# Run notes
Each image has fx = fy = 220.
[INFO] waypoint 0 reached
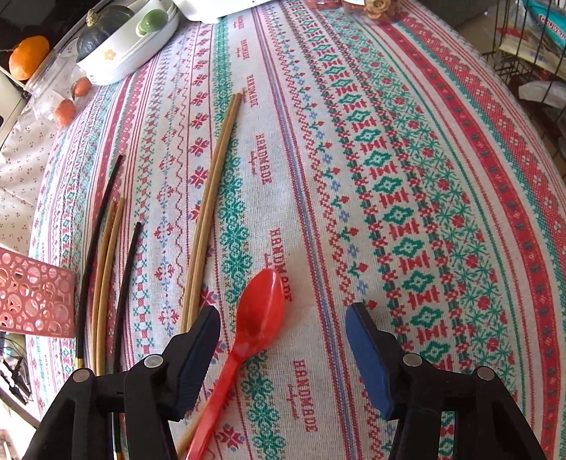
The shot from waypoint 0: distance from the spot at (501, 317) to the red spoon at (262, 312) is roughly one hundred twenty-five millimetres
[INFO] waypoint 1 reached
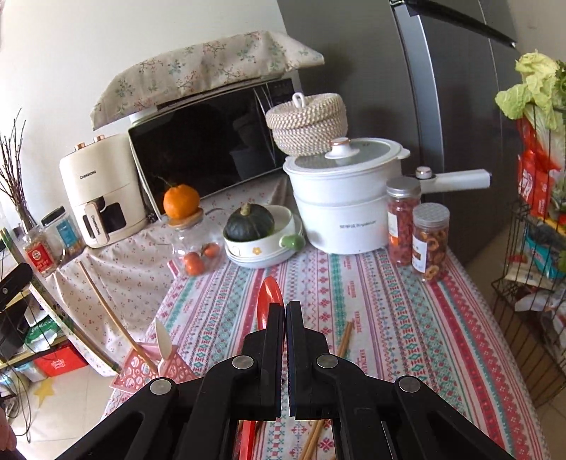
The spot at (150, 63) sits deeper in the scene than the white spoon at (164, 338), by two hundred thirteen millimetres.
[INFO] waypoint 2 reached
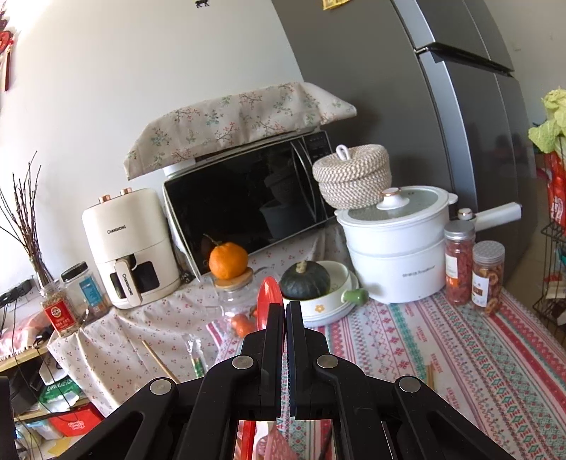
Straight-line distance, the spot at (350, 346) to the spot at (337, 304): eighty-six millimetres.
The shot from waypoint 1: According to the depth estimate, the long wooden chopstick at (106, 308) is two hundred seventy-five millimetres from the camera.
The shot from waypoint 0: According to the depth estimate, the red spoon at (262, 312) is one hundred twenty-six millimetres from the camera.
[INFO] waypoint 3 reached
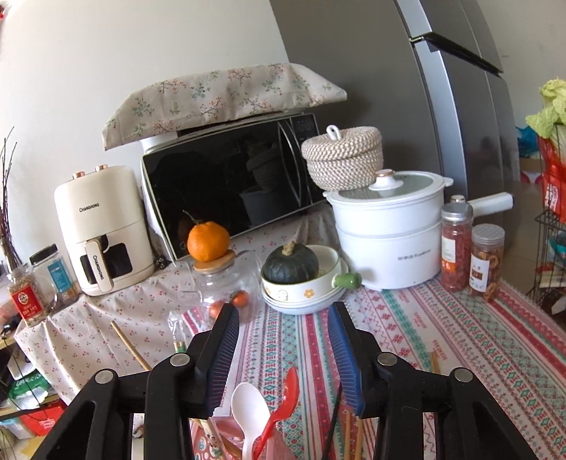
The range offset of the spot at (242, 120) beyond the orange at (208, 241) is one hundred sixteen millimetres.
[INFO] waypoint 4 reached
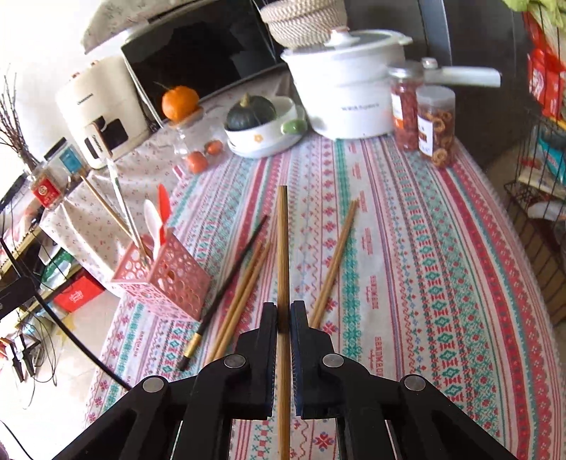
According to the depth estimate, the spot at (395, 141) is four hundred nineteen millimetres from the camera.
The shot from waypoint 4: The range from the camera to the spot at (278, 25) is three hundred eighty-two millimetres.
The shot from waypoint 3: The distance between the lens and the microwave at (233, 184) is five hundred ninety-six millimetres.
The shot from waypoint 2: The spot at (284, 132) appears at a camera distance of six hundred twenty-nine millimetres.
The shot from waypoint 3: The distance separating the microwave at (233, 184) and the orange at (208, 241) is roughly one hundred ninety millimetres.
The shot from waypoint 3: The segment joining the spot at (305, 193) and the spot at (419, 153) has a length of three hundred forty-two millimetres.
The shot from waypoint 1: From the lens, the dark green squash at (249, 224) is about five hundred seventeen millimetres away.
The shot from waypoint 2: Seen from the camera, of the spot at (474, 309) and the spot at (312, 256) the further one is the spot at (312, 256).
